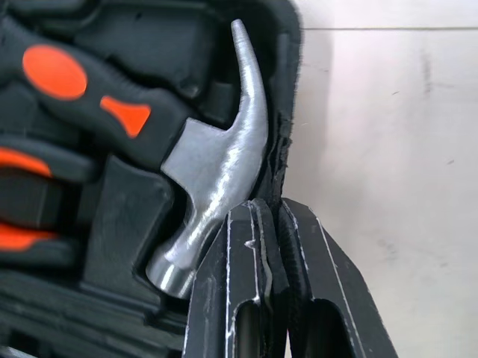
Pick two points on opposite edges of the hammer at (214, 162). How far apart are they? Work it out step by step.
True size ~ 3.3 cm
Opposite edges: (176, 143), (254, 182)
Size in the image = sqrt((254 - 176)**2 + (182 - 143)**2) = 87 px
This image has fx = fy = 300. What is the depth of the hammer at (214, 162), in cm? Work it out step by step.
Depth = focal length * true size / size in the image = 300 * 3.3 / 87 = 11.4 cm
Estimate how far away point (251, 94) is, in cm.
10.3
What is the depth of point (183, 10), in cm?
11.5
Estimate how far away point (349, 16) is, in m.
0.130
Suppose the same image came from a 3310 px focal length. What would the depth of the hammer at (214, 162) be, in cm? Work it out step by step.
Depth = focal length * true size / size in the image = 3310 * 3.3 / 87 = 125.6 cm
